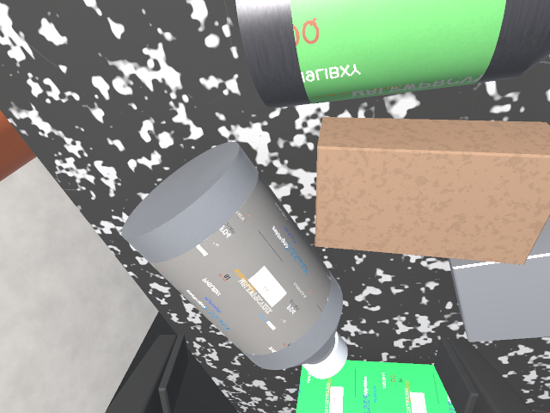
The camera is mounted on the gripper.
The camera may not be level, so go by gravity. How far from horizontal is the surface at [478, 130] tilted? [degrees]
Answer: 90 deg
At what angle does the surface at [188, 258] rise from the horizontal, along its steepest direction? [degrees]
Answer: 11 deg
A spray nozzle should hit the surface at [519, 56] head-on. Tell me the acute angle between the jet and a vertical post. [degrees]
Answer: 32 deg
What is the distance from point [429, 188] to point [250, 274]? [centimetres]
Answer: 8 centimeters
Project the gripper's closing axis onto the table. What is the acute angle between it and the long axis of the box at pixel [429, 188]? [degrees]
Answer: 2 deg
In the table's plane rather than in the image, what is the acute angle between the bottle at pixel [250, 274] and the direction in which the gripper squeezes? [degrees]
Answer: 58 deg
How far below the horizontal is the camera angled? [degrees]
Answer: 51 deg
